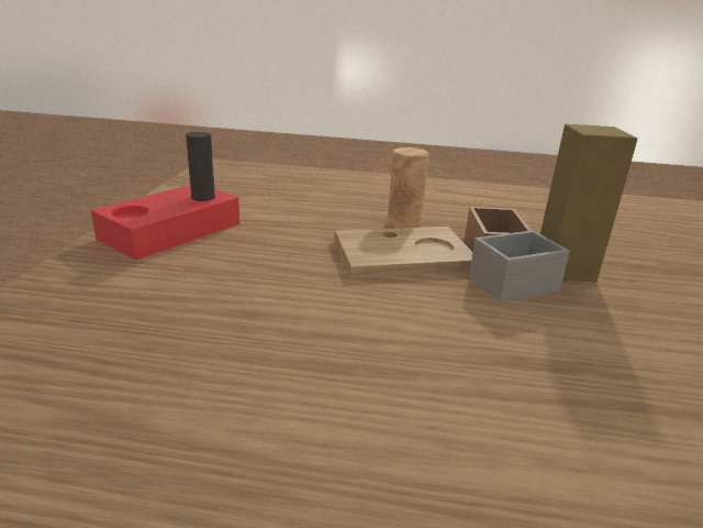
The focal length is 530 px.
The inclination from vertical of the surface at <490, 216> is 0°.
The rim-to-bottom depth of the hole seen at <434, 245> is 4 mm.
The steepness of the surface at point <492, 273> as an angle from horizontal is 90°.
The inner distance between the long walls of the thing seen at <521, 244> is 43 mm.
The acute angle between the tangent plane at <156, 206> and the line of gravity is 90°.
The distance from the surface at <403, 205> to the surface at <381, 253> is 101 mm.
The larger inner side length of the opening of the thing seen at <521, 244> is 61 mm.
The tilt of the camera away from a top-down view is 64°.
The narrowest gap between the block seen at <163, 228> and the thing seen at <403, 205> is 173 mm.
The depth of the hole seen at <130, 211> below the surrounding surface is 7 mm.
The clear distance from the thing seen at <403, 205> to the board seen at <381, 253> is 21 mm.
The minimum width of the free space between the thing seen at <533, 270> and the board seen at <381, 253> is 8 mm.
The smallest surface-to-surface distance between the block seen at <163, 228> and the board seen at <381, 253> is 116 mm.
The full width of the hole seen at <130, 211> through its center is 36 mm.
